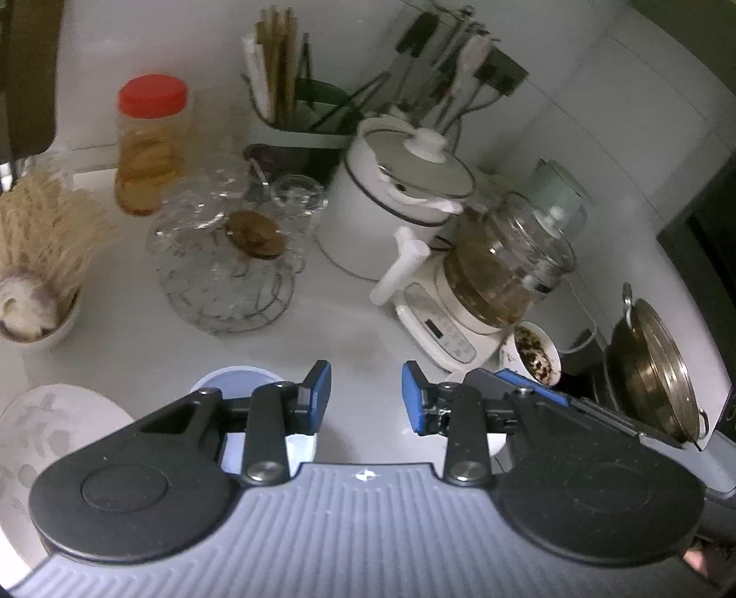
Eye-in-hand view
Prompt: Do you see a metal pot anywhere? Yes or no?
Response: Yes

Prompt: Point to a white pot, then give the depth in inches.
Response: (x=396, y=197), 15.6 inches

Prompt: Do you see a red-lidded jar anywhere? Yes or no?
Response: Yes

